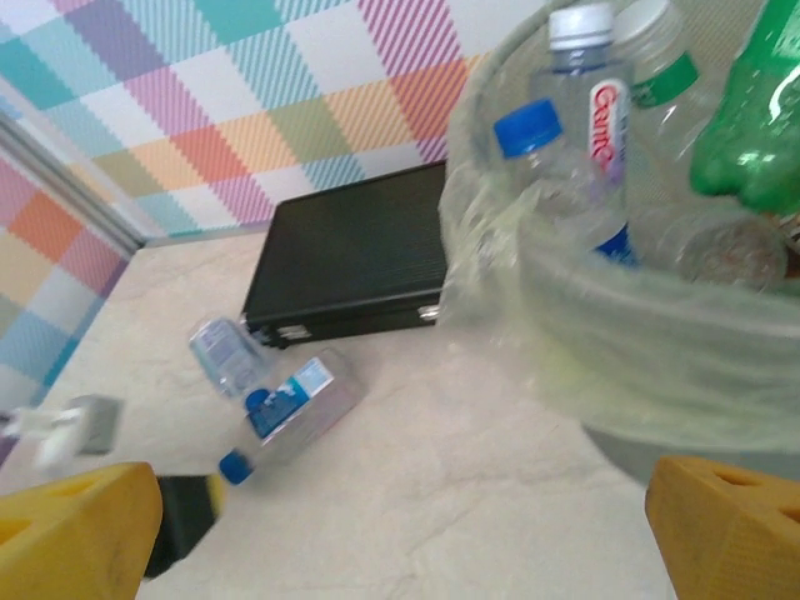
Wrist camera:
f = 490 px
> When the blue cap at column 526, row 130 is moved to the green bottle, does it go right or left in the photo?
right
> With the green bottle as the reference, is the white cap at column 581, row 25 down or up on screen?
up
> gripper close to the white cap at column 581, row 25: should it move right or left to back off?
left
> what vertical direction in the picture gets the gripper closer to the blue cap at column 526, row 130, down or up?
up
